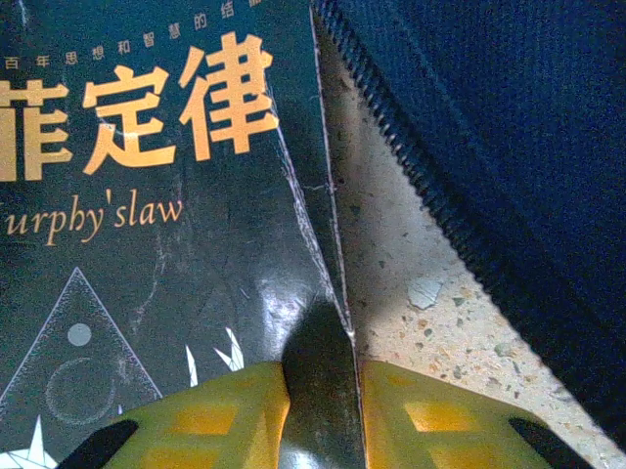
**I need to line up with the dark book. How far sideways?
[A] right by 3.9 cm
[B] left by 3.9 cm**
[B]

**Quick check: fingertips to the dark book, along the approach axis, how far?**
1.8 cm

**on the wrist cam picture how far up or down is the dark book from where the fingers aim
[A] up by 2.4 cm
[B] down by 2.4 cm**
[A]

